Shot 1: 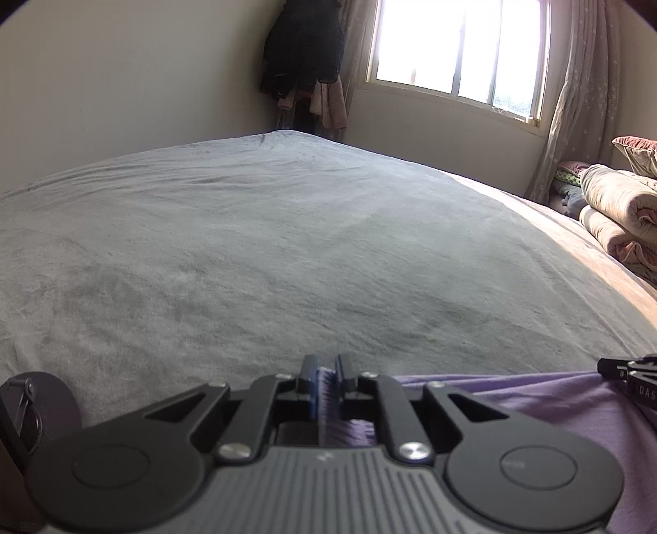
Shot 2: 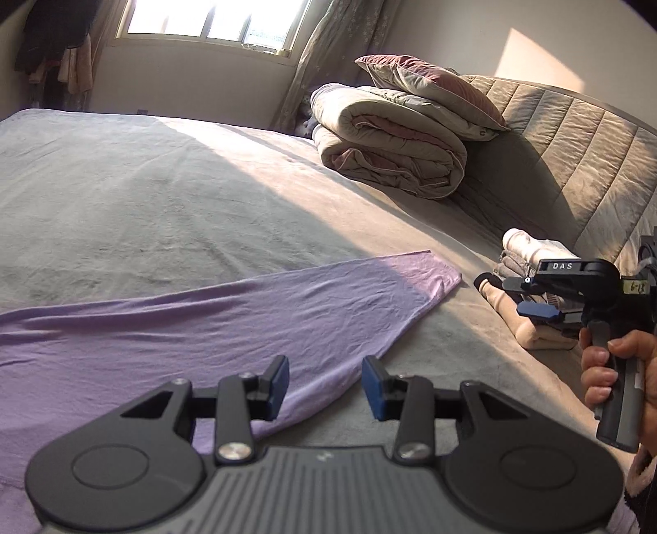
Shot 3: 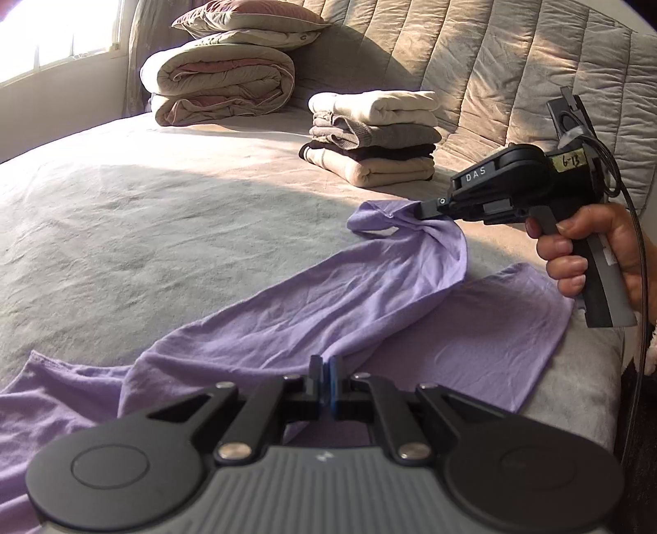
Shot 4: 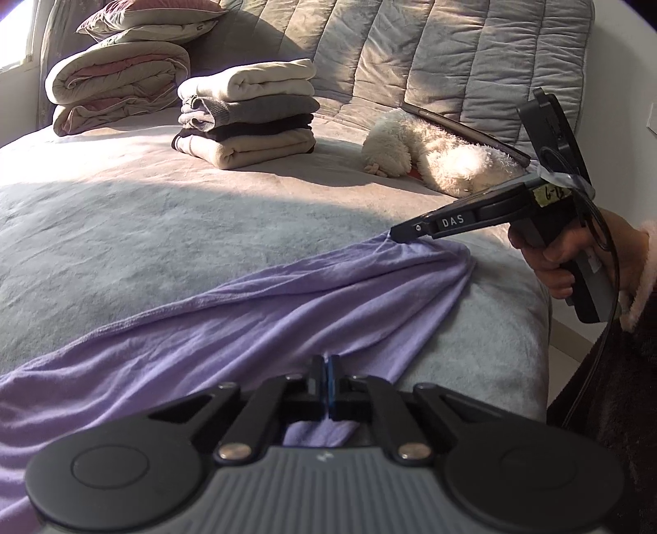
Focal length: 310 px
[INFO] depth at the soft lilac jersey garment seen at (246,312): 189 millimeters
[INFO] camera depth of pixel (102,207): 275 millimeters
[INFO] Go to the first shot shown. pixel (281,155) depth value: 828 millimeters
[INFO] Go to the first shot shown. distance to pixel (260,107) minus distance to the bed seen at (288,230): 1592 millimeters
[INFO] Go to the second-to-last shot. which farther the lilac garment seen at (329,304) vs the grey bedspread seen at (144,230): the grey bedspread
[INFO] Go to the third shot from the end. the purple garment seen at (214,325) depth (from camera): 252 millimeters
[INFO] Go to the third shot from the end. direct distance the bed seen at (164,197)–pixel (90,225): 140 millimeters
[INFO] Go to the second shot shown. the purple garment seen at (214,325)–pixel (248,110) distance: 2187 millimeters
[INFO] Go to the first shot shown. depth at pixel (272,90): 1808 millimeters
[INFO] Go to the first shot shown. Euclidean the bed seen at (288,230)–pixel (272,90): 2013 millimeters
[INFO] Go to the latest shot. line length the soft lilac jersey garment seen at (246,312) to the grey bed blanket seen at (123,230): 171 millimeters
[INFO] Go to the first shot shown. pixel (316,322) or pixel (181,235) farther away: pixel (181,235)
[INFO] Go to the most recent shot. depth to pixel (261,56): 723 millimeters
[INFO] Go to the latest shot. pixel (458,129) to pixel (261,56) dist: 673 millimeters
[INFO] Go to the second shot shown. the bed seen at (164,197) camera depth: 416 millimeters
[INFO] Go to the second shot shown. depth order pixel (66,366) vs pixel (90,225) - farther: pixel (90,225)
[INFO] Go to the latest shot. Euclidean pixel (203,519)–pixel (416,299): 207 millimeters
